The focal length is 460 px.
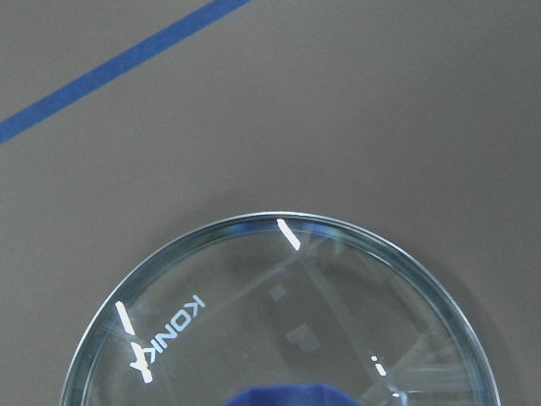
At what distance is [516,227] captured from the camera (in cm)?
21.4

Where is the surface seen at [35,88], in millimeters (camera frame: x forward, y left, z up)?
(220, 116, 57)

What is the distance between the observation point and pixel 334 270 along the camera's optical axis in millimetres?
208

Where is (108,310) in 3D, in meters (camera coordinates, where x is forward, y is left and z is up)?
(0.202, 0.072, -0.048)

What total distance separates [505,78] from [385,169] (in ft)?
0.242

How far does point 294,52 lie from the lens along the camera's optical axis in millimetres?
223

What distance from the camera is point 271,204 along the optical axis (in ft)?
0.702

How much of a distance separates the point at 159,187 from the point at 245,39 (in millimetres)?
85

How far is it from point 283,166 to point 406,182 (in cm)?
5.8

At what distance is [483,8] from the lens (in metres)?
0.227

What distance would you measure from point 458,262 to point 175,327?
132 mm

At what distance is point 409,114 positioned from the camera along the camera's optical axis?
22.0 centimetres

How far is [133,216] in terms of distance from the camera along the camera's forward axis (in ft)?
0.697

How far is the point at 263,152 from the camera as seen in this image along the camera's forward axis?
21.7cm

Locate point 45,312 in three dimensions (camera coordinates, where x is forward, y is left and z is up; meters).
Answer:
(0.207, 0.103, -0.050)

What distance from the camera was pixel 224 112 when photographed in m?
0.219

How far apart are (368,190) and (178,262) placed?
94mm

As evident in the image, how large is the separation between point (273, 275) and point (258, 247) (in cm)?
1.4
